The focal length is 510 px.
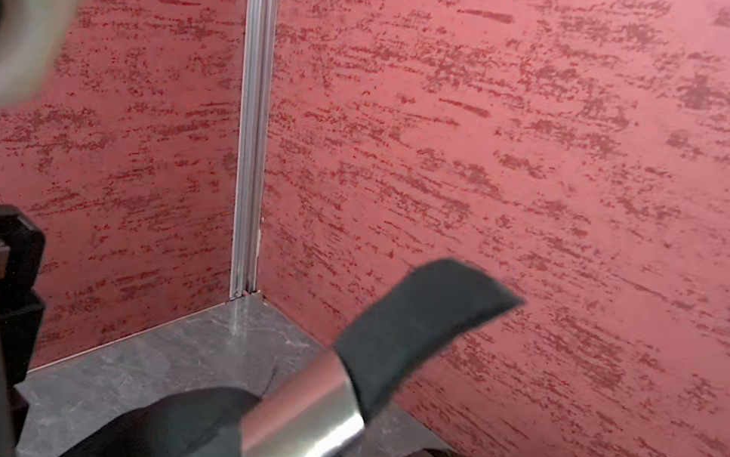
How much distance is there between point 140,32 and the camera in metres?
0.642

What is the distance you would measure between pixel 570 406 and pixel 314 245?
1.318 ft

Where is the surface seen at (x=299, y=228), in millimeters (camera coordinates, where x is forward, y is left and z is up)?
(815, 112, 0)

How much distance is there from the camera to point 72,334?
0.712m

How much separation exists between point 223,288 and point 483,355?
0.496 m

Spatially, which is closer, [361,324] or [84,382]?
[361,324]

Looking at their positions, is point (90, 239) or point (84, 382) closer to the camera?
point (84, 382)

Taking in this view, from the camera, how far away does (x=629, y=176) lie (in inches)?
19.34

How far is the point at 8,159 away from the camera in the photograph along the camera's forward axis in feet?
1.859

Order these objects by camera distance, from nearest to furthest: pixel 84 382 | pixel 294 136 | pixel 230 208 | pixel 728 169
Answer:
pixel 728 169
pixel 84 382
pixel 294 136
pixel 230 208

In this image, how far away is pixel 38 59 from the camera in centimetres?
7.4

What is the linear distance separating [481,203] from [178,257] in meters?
0.498

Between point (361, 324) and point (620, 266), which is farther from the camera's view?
point (620, 266)

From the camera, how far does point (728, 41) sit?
0.432 meters

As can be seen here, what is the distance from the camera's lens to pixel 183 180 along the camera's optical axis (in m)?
0.772

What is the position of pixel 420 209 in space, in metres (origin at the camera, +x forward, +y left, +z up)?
(0.650, -0.062, 0.021)

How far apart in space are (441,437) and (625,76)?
439 millimetres

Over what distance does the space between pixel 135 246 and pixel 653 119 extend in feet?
2.176

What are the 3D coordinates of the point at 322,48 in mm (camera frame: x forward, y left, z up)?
(712, 65, 232)

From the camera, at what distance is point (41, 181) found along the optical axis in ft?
1.982

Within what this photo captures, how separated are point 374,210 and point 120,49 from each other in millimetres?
391

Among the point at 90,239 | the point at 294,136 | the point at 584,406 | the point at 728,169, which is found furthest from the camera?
the point at 294,136

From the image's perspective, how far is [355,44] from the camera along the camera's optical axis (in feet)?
2.197
